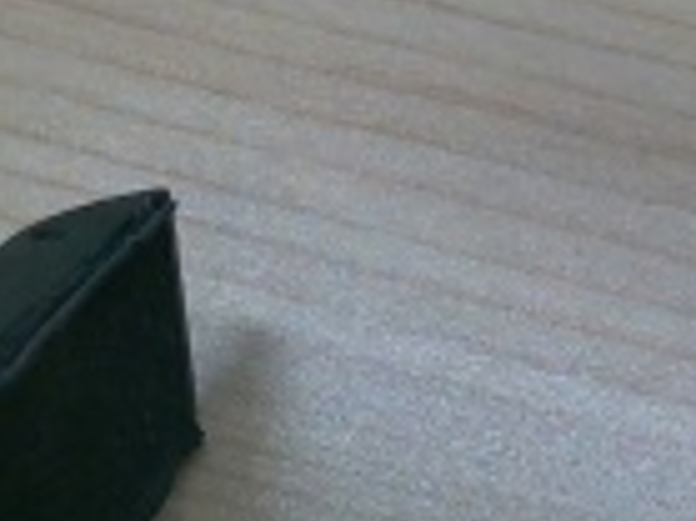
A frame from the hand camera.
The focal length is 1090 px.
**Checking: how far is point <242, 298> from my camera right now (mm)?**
Roughly 108 mm from the viewpoint.

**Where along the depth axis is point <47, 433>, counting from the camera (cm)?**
Looks like 7.3 cm.

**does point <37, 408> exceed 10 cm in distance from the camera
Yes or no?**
No

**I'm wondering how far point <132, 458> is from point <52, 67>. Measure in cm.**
About 5.6 cm, straight-line.

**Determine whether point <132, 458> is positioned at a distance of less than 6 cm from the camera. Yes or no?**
No

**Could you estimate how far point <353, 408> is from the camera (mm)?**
Close to 102 mm.

